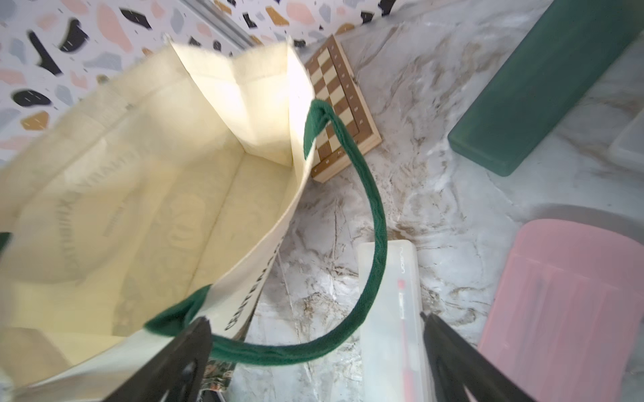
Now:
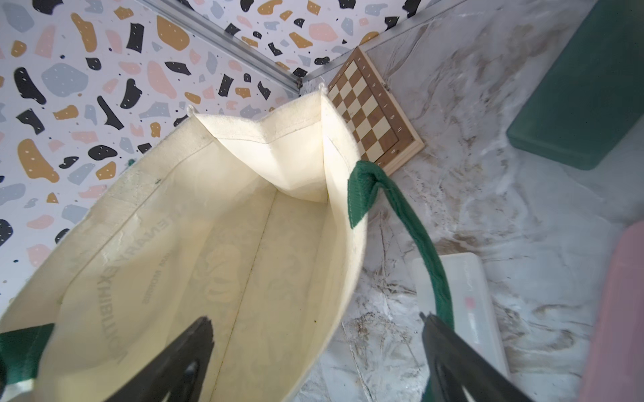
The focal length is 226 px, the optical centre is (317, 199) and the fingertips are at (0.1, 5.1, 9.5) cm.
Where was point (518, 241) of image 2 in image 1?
[446, 232]
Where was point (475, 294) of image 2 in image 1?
[406, 277]
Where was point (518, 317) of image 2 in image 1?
[438, 297]
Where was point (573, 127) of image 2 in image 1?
[496, 138]
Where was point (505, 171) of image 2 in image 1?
[444, 171]
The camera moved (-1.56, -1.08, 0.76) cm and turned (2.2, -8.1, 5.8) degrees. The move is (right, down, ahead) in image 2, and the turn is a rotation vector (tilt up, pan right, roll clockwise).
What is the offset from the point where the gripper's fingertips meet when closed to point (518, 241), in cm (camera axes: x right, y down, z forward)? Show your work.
Match in image 1: (446, 232)
Lens distortion: small
Corrected for the turn = (446, 232) rotated by (-2.2, 8.1, -5.8) degrees = (497, 228)
Disparity in x = 497 - 518 = -21 px
Pixels from centre = 497 - 317 = 180 px
Depth = (focal length · move right - pixels from centre · move ahead) / disparity = (226 · (-1.56) - 180 · 0.76) / (-21) = (-352.56 - 136.8) / (-21) = -489.36 / (-21) = 23.3 cm
Right of the camera ≈ 20.8 cm
Down from the camera ≈ 4.0 cm
From the fingertips = (right, down, depth) - fingertips = (20.8, 4.0, 23.3) - (0.1, 5.1, 9.5) = (20.7, -1.1, 13.8) cm
Between the fingers? no
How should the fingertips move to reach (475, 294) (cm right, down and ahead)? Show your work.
Match in image 1: (406, 277)
Lens distortion: small
Corrected for the turn = (406, 277) rotated by (-2.2, 8.1, -5.8) degrees = (456, 281)
Disparity in x = 456 - 475 = -19 px
Pixels from centre = 456 - 317 = 139 px
Depth = (focal length · move right - pixels from centre · move ahead) / disparity = (226 · (-1.56) - 139 · 0.76) / (-19) = (-352.56 - 105.64) / (-19) = -458.2 / (-19) = 24.1 cm
Right of the camera ≈ 16.9 cm
Down from the camera ≈ 9.6 cm
From the fingertips = (right, down, depth) - fingertips = (16.9, 9.6, 24.1) - (0.1, 5.1, 9.5) = (16.8, 4.5, 14.6) cm
Between the fingers? no
